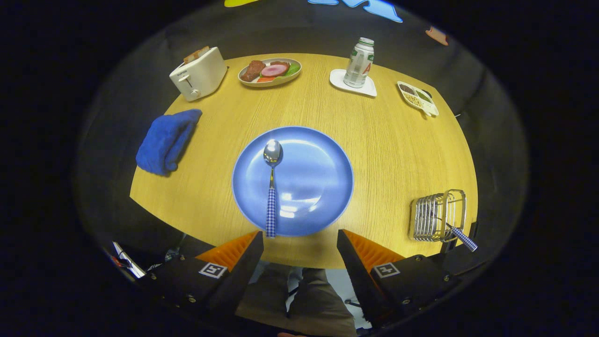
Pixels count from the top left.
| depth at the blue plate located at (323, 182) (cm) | 26.0 |
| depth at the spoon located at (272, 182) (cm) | 24.4 |
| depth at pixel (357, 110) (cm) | 32.9 |
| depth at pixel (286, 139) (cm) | 28.3 |
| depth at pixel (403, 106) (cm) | 33.8 |
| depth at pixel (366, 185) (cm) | 26.6 |
